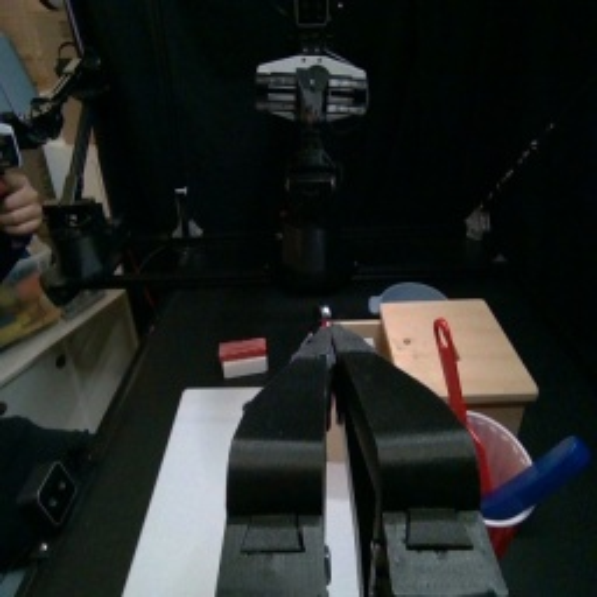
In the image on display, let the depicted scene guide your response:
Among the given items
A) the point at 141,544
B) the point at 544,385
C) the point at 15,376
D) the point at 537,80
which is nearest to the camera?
the point at 141,544

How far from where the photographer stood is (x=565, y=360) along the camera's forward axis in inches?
23.86

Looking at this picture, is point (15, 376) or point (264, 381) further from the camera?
point (15, 376)

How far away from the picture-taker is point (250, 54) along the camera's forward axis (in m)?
0.843

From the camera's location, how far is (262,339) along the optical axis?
0.613 metres

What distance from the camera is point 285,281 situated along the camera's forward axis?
0.767 metres

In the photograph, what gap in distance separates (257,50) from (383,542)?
35.63 inches

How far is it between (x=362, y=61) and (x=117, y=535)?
2.727 feet

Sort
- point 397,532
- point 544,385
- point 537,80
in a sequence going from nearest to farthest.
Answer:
point 397,532 < point 544,385 < point 537,80

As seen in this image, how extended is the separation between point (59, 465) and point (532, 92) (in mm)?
963

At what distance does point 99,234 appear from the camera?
0.727 meters

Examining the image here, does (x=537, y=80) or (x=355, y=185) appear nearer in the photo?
(x=537, y=80)

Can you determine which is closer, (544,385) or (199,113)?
(544,385)

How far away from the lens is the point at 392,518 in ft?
0.233

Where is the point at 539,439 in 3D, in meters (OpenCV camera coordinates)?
(0.324, 0.143, 0.490)

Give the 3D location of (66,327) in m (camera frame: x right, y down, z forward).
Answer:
(-0.709, 0.064, 1.093)

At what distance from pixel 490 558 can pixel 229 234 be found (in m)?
0.946

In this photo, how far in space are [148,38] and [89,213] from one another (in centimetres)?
35.6

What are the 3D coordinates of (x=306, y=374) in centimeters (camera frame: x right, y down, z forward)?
(0.2, 1.6, 10.3)

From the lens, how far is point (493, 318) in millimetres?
473

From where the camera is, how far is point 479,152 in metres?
0.896

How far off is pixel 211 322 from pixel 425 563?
65.6cm

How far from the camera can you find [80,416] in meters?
1.207
